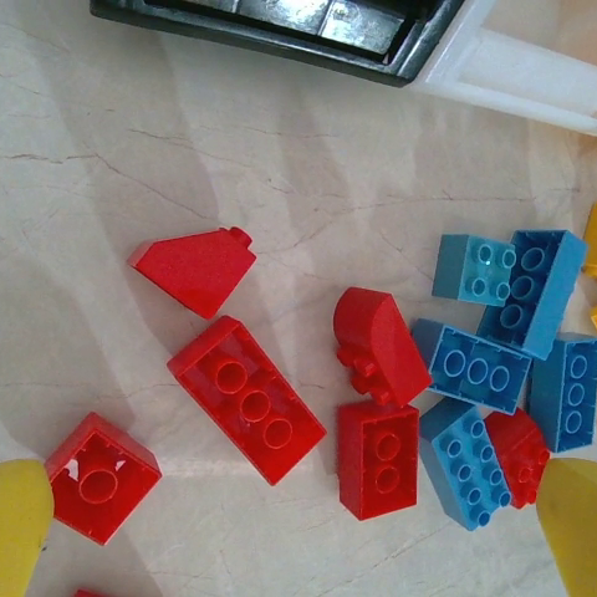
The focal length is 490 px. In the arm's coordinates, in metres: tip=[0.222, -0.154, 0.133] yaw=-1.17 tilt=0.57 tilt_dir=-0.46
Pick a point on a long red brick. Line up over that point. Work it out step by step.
Long red brick: at (246, 398)
Spot straight below the gripper: (177, 376)
Gap right in the image ~ 0.028 m
Gap up in the image ~ -0.013 m
Image right, in the arm's axes = (cos(yaw), sin(yaw)) = (cos(-1.17), sin(-1.17)) = (0.390, -0.921)
Image up, in the arm's axes = (-sin(yaw), cos(yaw)) = (0.921, 0.390)
Move = gap right * image right + gap up * image up = 0.028 * (0.390, -0.921) + (-0.013) * (0.921, 0.390) = (-0.001, -0.031) m
Goal = tip + move = (0.222, -0.154) + (-0.001, -0.031) = (0.221, -0.185) m
Distance to move = sqrt((-0.001)**2 + (-0.031)**2) = 0.031 m
Lined up before the move (within 0.02 m)? 0.031 >= 0.02, so no
